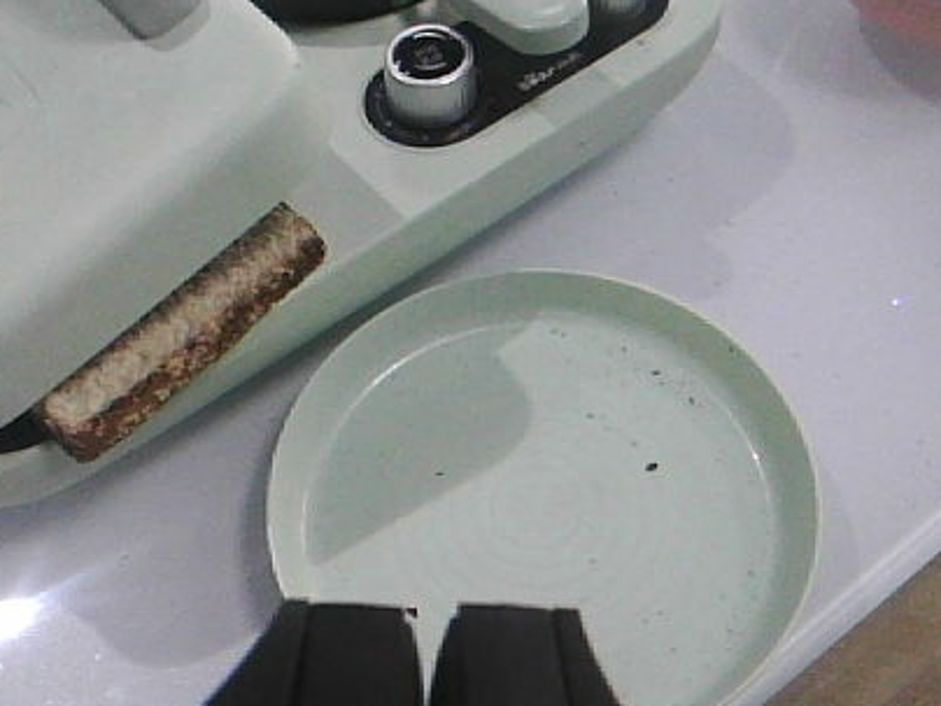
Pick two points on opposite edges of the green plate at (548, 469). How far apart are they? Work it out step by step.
Physical size ≈ 18.5 cm
Edge pixels: (298, 394), (814, 568)
Size in the image = √((814 - 298)² + (568 - 394)²) = 545 px
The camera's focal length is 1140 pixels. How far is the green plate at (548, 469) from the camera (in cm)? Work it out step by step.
Distance from the camera = focal length · physical size / size in the image = 1140 · 18.5 / 545 = 38.7 cm
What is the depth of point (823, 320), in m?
0.437
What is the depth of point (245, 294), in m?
0.369
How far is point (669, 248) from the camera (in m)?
0.460
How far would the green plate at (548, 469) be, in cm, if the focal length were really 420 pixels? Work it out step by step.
Distance from the camera = focal length · physical size / size in the image = 420 · 18.5 / 545 = 14.3 cm
